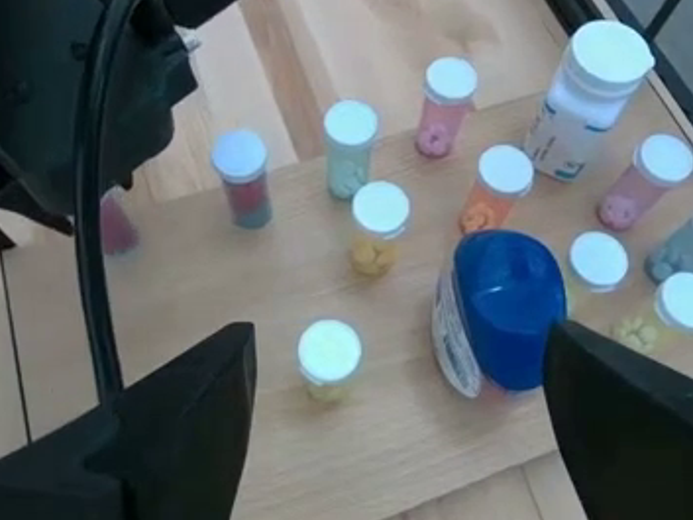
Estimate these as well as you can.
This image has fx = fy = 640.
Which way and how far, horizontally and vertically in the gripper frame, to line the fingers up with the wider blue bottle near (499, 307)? The gripper should go 4.9 centimeters right and 5.6 centimeters down.
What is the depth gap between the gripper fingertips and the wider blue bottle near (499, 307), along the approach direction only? About 12.7 centimeters.
